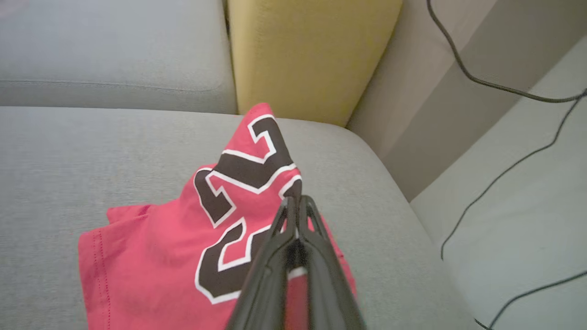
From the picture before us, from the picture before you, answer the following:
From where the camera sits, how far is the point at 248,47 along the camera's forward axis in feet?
1.535

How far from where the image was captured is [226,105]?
0.554 m

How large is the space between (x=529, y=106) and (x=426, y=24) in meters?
0.262

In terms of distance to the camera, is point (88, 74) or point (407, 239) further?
point (88, 74)

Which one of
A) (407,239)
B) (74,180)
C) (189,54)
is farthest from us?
(189,54)

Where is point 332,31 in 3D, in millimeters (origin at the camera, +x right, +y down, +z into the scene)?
(74, -293, 430)

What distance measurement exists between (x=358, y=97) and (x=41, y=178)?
58.8cm

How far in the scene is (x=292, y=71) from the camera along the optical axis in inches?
18.83

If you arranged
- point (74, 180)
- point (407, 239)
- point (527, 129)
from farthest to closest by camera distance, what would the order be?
point (527, 129) → point (407, 239) → point (74, 180)

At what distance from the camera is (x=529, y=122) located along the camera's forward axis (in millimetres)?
430

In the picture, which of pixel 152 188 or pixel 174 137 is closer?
pixel 152 188

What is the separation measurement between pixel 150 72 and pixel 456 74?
0.624m

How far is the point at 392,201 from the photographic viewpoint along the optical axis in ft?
1.255

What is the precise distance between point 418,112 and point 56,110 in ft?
2.123

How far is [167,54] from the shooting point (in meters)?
0.570

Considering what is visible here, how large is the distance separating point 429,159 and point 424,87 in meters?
0.186

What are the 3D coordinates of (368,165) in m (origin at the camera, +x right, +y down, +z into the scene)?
(0.145, -0.035, 0.437)

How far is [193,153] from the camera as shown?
339mm

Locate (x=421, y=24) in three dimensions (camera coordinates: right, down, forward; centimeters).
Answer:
(24.8, -30.8, 42.6)

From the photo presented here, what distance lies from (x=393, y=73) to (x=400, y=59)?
0.099ft

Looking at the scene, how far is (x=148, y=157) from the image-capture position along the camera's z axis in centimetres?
31.3

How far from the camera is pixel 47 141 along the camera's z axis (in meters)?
0.299

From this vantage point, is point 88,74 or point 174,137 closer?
point 174,137
